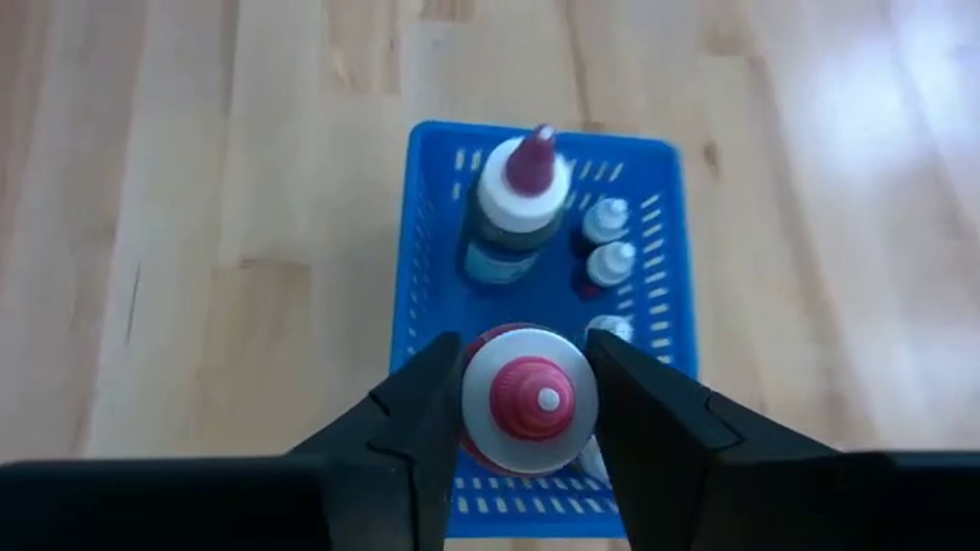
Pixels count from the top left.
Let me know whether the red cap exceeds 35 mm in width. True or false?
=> False
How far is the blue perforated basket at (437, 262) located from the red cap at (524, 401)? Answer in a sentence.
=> The straight-line distance between the blue perforated basket and the red cap is 156 mm.
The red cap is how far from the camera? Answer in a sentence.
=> The camera sees the red cap at a depth of 89 mm.
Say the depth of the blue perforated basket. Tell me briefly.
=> The blue perforated basket sits 239 mm from the camera.
